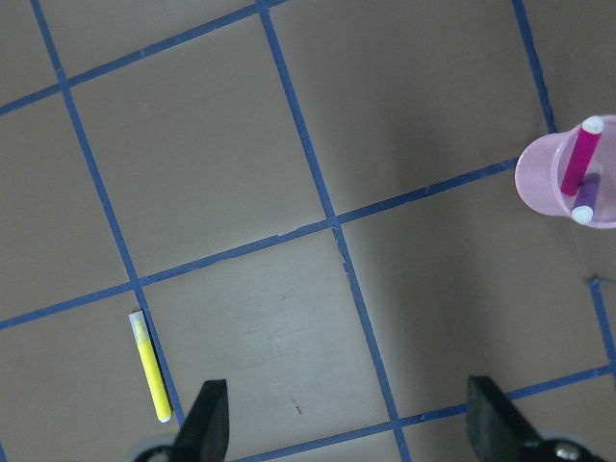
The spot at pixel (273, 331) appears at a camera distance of 504 mm.
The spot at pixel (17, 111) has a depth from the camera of 507 mm.
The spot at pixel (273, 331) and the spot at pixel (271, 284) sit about 54 mm from each other.
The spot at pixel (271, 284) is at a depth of 498 mm.
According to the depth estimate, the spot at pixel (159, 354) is 520 mm from the camera.
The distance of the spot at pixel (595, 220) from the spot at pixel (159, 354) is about 465 mm.
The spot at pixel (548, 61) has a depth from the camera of 446 mm.
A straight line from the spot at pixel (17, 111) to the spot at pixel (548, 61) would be 576 mm long.
